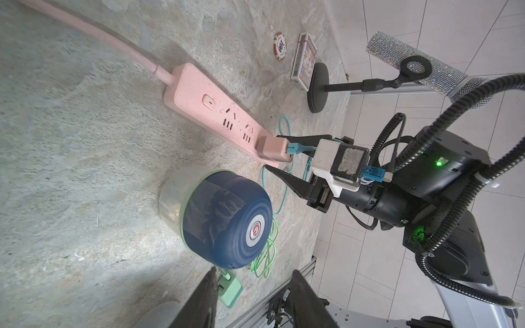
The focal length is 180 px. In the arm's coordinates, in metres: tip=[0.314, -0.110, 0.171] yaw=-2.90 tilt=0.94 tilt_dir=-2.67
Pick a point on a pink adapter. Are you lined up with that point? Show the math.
Pink adapter: pixel (274, 149)
Spot straight below the gripper: (131, 198)
Error right in the picture ≈ 0.166 m
Error up in the picture ≈ 0.030 m
Picture right, in the arm's axes = (cos(yaw), sin(yaw)) = (cos(-2.90), sin(-2.90)) = (-0.971, -0.239)
Picture up, in the arm's axes = (-sin(yaw), cos(yaw)) = (0.239, -0.971)
Move = error right × picture right + error up × picture up = 0.166 × (-0.971, -0.239) + 0.030 × (0.239, -0.971) = (-0.154, -0.069) m
Goal = tip + move = (0.314, -0.110) + (-0.154, -0.069) = (0.160, -0.179) m
Length of the move = √((-0.154)² + (-0.069)²) = 0.169 m
Lined up (within 0.02 m)? 0.169 ≥ 0.02, so no
